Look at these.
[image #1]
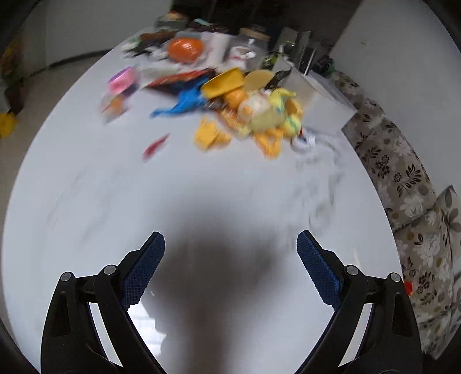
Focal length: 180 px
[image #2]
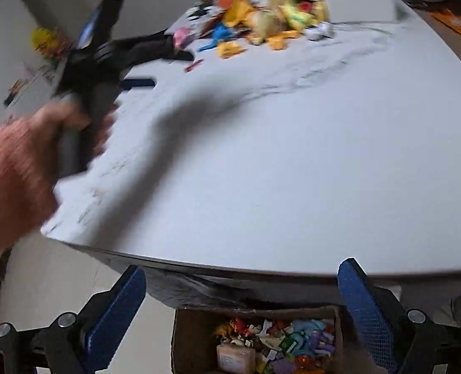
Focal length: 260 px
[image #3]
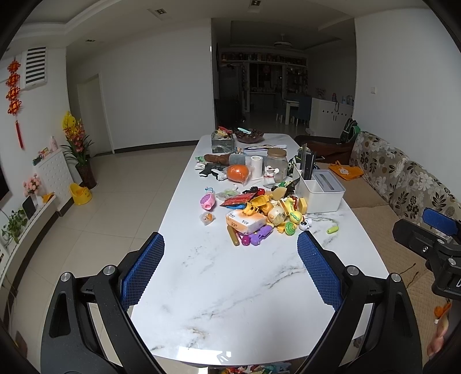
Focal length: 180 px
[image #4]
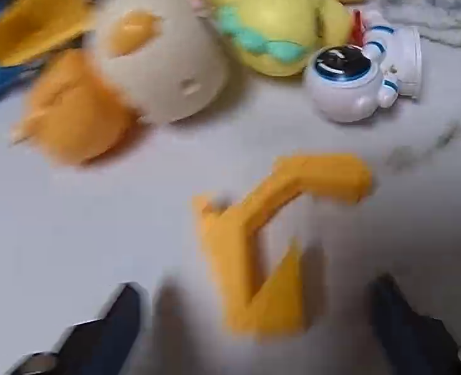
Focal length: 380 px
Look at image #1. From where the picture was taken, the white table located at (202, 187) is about 22 centimeters away.
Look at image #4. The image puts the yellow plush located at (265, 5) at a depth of 14 centimeters.
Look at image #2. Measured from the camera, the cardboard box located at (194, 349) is 61 centimeters away.
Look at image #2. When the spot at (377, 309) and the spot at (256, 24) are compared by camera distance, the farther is the spot at (256, 24).
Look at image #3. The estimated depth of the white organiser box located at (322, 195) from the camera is 61 centimeters.
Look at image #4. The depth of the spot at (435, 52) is 16 centimeters.
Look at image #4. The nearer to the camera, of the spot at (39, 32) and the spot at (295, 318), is the spot at (295, 318).
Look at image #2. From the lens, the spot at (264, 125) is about 33 centimeters away.
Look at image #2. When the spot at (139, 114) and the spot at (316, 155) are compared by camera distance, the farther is the spot at (139, 114).
